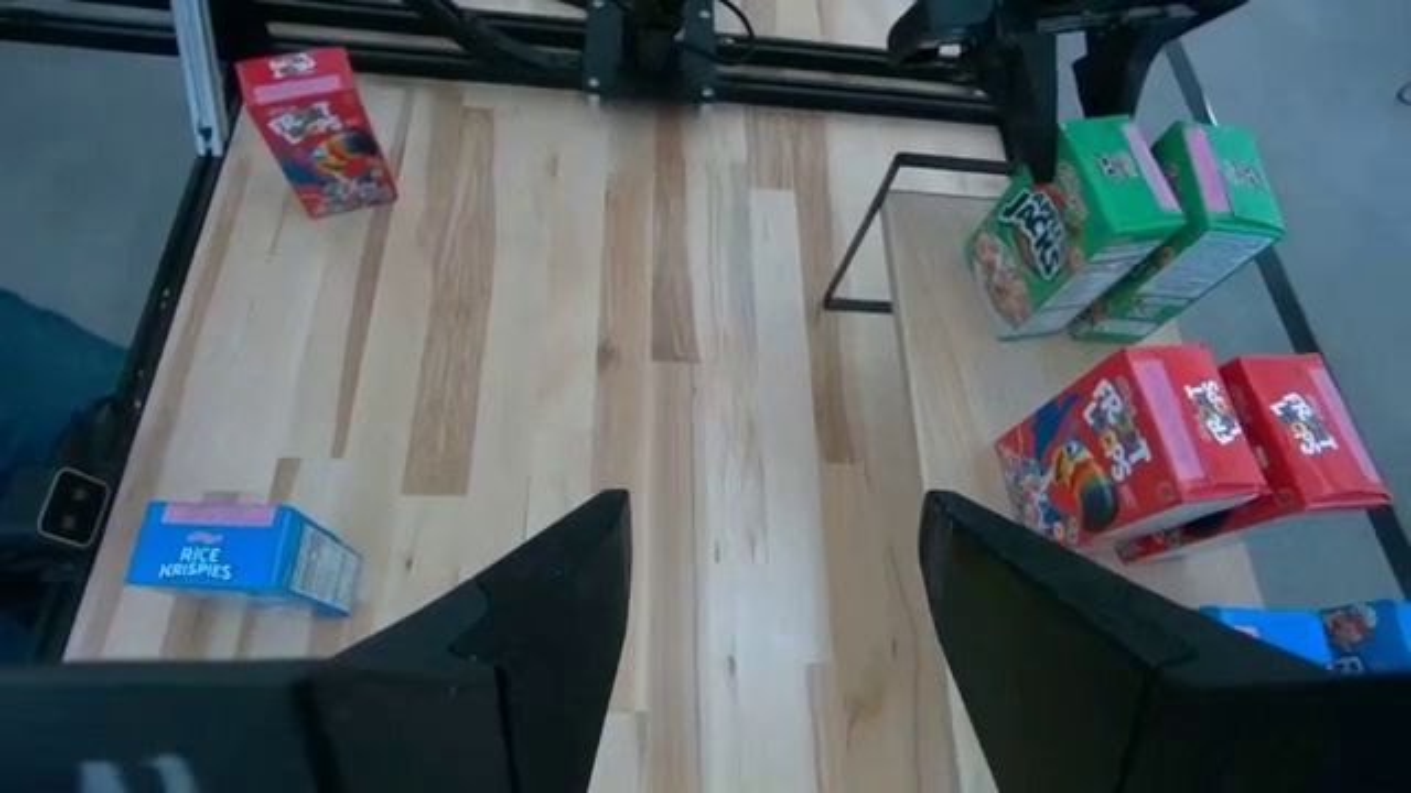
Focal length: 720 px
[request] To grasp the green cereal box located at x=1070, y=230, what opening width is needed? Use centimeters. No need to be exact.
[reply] 8 cm.
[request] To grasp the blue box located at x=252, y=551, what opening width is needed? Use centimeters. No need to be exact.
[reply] 5 cm.
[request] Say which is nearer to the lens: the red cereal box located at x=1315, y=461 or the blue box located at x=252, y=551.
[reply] The red cereal box.
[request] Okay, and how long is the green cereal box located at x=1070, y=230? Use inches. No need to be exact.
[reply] 5 in.
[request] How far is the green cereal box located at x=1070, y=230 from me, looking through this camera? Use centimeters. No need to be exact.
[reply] 38 cm.
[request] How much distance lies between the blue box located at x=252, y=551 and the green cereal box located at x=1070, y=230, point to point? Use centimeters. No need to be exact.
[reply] 46 cm.
